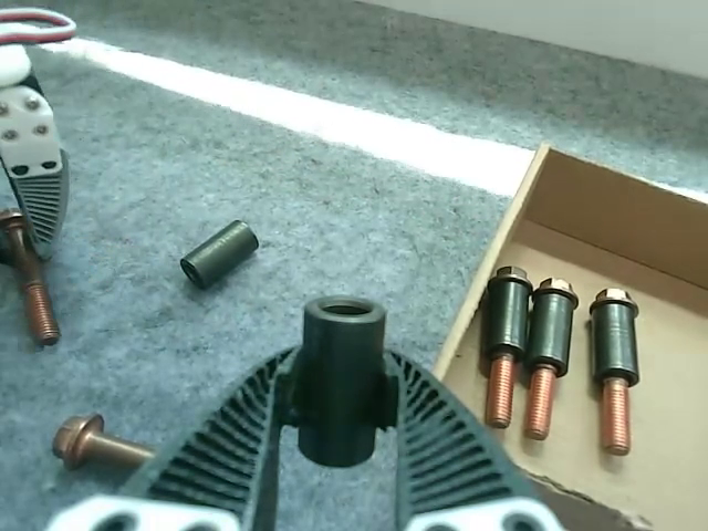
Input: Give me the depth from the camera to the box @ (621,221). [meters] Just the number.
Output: 0.254
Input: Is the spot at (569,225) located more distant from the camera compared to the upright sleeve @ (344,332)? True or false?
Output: True.
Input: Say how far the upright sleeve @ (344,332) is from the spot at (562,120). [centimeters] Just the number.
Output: 29.6
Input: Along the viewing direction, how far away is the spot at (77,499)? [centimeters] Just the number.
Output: 17.8
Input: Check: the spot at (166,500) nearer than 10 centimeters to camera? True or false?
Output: True.
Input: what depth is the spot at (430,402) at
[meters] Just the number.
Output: 0.104
